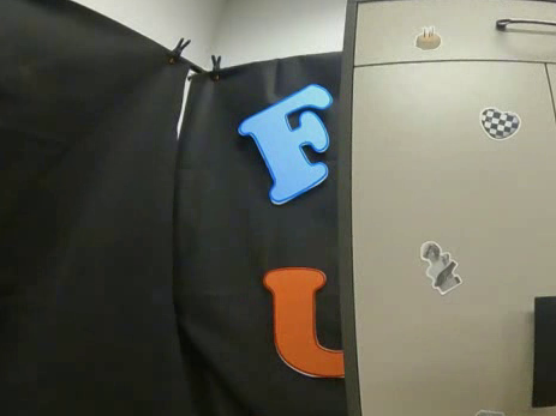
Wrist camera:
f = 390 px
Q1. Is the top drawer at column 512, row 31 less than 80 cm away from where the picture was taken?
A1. yes

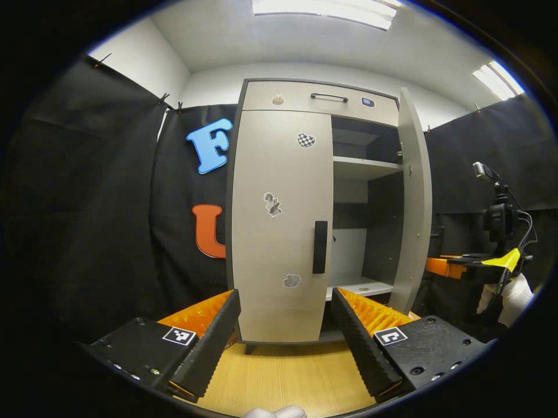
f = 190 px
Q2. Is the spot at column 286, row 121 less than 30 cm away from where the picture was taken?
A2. no

